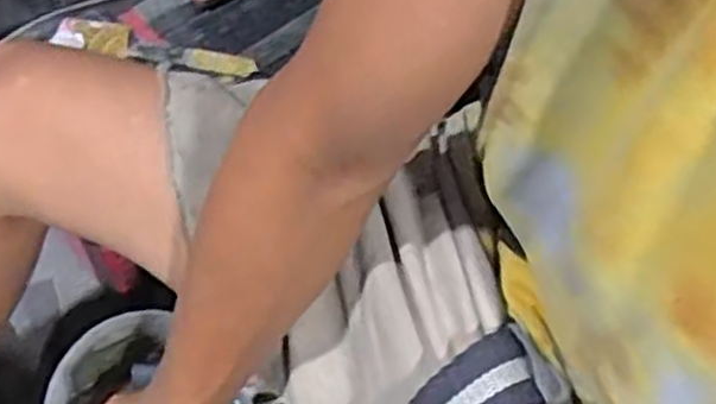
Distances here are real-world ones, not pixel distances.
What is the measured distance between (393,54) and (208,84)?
23.1 cm

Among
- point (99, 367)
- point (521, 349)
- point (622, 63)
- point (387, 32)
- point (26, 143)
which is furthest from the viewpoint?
point (99, 367)

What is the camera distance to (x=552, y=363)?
1.306ft

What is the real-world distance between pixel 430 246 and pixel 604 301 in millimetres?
152

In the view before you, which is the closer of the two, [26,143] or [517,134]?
[517,134]

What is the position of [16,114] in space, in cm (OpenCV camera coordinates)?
(-21.1, -5.3, 50.6)

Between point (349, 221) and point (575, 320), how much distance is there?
12.8 centimetres

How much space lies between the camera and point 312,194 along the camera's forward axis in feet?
1.327

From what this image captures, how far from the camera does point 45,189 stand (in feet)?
1.682

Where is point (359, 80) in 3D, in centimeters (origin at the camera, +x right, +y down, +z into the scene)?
(0.0, -4.9, 34.3)

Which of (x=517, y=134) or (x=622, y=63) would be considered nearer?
(x=622, y=63)

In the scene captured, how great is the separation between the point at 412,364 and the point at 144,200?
196mm

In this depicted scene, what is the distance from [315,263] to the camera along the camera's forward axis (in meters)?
0.440

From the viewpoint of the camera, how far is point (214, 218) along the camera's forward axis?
0.416m

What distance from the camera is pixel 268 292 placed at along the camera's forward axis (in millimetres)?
443

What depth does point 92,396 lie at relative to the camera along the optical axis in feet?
2.177

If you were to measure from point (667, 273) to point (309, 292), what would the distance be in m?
0.215

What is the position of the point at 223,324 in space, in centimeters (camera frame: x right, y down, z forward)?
(-7.1, 6.5, 44.9)

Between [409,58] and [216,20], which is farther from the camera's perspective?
[216,20]

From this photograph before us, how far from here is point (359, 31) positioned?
13.07 inches

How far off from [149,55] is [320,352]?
293 millimetres

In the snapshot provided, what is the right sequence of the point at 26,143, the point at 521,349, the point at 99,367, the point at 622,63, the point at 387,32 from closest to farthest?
1. the point at 622,63
2. the point at 387,32
3. the point at 521,349
4. the point at 26,143
5. the point at 99,367

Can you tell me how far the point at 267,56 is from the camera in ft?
2.240
